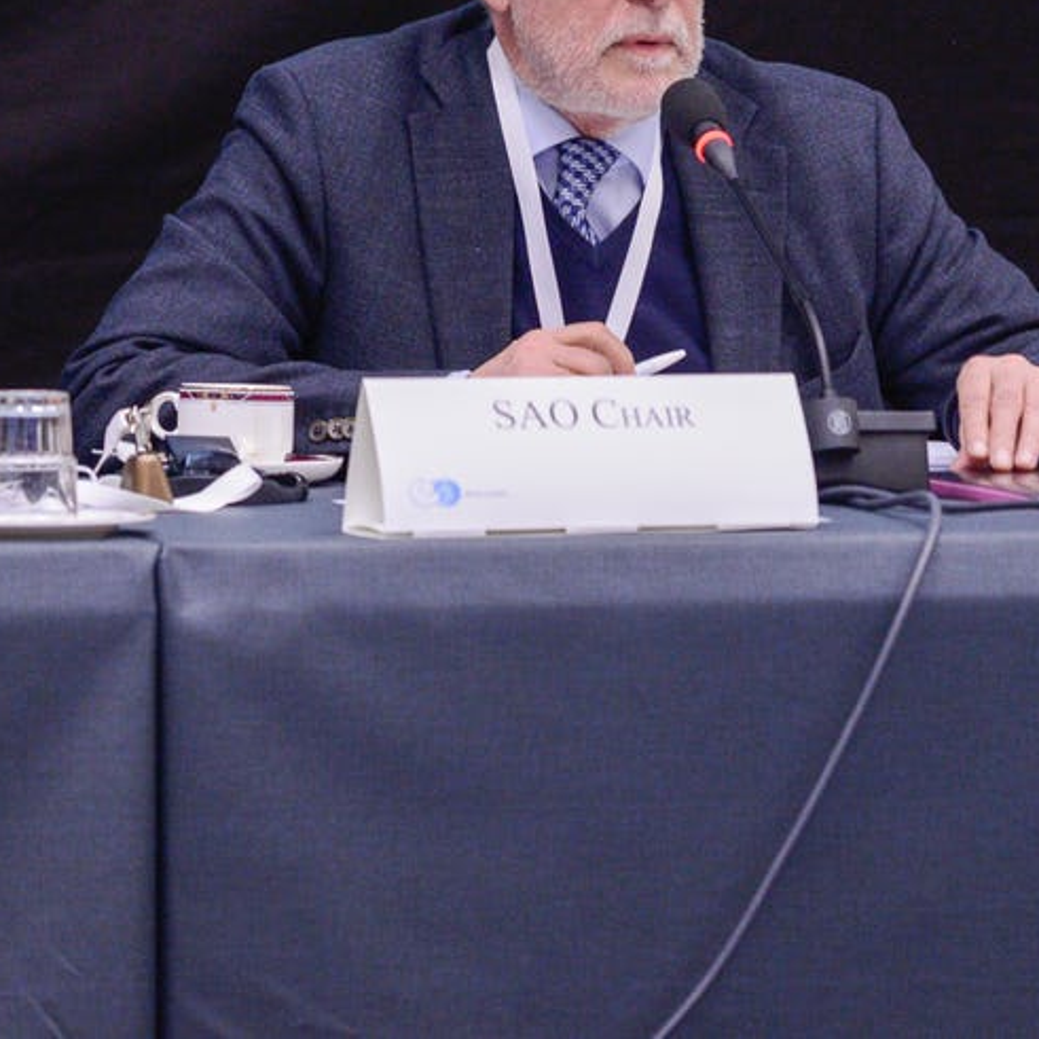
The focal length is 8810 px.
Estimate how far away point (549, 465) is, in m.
5.38
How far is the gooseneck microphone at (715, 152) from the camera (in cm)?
588.1
